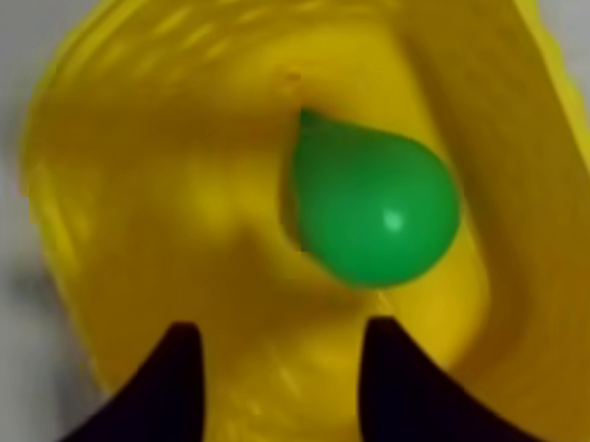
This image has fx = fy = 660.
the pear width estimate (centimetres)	7
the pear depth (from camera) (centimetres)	25
